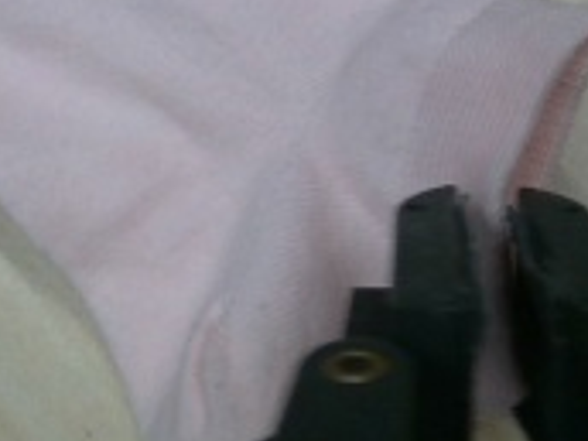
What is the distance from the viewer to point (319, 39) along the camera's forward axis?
124mm

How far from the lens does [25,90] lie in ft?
0.431

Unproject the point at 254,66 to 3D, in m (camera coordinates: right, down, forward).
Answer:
(-0.006, -0.025, 0.124)

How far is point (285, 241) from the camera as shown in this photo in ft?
0.350

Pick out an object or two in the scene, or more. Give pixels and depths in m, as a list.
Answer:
- sock (128, 52): 0.130 m

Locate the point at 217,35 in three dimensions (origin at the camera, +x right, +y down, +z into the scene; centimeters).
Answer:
(-1.2, -3.1, 12.8)

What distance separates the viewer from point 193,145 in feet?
0.396

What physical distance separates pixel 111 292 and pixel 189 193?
1.9 centimetres

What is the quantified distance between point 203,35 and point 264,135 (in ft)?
0.076

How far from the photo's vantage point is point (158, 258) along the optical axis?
11.6 cm

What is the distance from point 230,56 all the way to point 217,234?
1.25 inches

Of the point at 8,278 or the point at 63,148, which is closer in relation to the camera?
the point at 63,148

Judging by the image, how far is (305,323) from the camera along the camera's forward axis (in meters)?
0.101

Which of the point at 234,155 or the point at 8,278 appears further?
the point at 8,278

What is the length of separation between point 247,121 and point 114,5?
0.115 feet

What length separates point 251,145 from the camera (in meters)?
0.118

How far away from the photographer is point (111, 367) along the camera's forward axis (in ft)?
0.450
